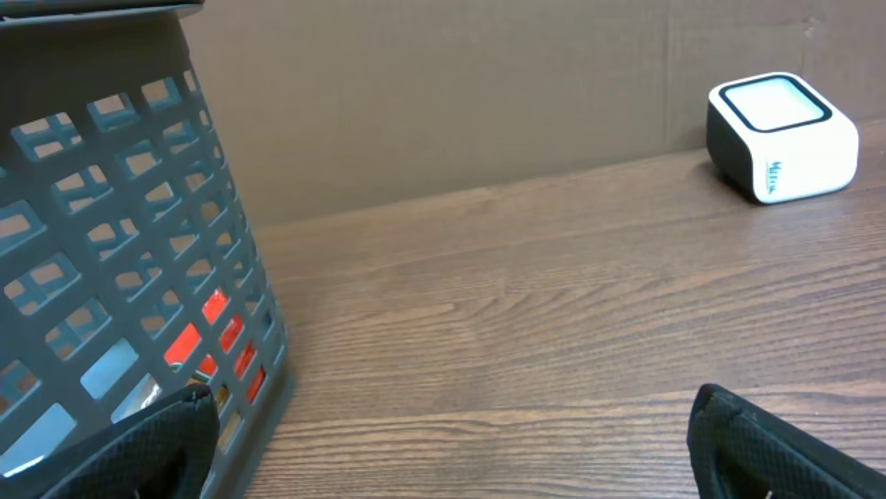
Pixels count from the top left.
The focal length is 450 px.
- Please find the distance between the basket @ (x=140, y=313) and the gripper's fingertips. Reply in plain English.
- Measured from the fingertips, the basket @ (x=140, y=313) is 18.0 cm away.
